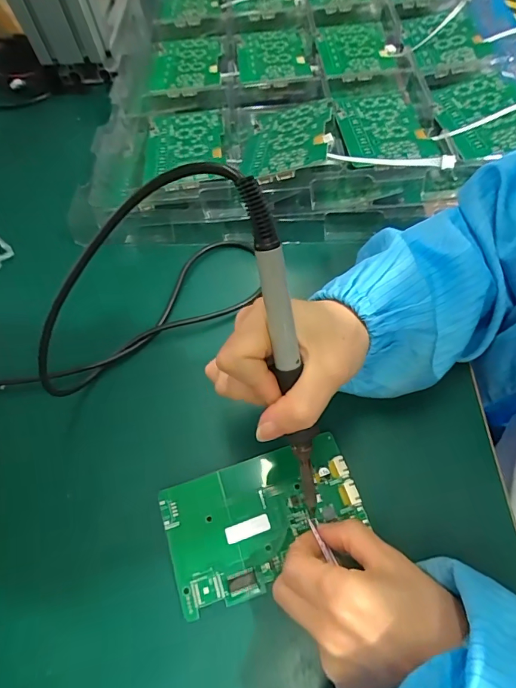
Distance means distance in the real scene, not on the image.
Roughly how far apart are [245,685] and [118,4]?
77.6cm

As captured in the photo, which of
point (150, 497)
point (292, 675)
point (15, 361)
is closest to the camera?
point (292, 675)

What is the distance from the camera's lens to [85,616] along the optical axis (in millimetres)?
261

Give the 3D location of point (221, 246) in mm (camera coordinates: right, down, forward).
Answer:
(-36, -95, 402)

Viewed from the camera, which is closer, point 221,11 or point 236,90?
point 236,90

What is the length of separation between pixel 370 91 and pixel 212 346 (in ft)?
1.15

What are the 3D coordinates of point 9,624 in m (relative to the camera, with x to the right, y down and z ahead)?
(-0.157, 0.178, 0.259)

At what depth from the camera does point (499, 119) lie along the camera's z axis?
1.299 ft

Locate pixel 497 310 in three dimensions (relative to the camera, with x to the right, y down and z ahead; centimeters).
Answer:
(17.2, -2.4, 29.4)

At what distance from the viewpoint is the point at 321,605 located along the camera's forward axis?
0.21m

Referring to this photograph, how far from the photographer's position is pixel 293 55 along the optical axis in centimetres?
49.0

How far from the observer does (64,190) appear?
0.45 meters

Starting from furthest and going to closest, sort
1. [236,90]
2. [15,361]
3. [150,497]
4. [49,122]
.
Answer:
1. [49,122]
2. [236,90]
3. [15,361]
4. [150,497]

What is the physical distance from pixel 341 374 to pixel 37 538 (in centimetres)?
24.1

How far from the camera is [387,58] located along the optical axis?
0.47m

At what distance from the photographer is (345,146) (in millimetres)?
392

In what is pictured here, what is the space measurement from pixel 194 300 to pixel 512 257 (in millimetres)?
259

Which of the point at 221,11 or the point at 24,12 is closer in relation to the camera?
the point at 24,12

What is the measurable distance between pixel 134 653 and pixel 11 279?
33.3cm

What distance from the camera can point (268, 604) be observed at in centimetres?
25.8

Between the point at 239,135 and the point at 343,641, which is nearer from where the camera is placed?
the point at 343,641

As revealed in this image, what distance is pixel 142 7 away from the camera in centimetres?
58.5

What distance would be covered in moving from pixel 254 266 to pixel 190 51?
0.33 meters
